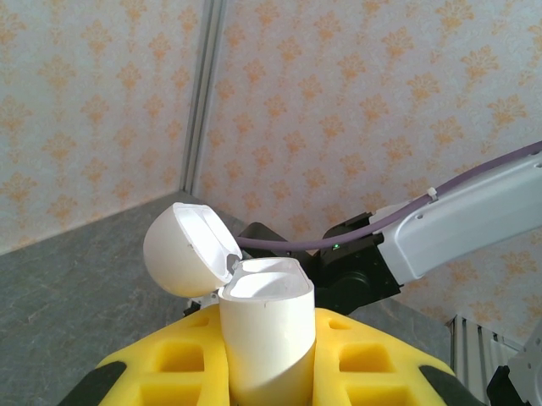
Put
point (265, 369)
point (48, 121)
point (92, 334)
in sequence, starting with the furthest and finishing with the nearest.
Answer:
point (48, 121)
point (92, 334)
point (265, 369)

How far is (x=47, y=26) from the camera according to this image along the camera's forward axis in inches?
19.51

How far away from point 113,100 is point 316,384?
700mm

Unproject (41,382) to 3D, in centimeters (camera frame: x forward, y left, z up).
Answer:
(38.4, 26.3, -20.8)

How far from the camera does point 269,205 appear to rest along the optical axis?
0.846m

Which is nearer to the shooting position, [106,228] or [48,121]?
[48,121]

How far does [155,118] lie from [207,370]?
770 mm

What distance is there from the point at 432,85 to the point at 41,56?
65.6 cm

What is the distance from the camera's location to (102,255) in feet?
1.965

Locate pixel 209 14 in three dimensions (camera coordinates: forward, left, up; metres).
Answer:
(0.743, 0.129, 0.425)

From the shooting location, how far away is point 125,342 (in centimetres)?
45.7

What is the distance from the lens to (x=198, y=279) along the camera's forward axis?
0.068 metres

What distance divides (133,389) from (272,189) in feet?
2.547

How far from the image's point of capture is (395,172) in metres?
0.678

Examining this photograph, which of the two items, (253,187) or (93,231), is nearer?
(93,231)

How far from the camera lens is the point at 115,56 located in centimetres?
60.9

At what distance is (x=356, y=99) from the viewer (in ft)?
2.209
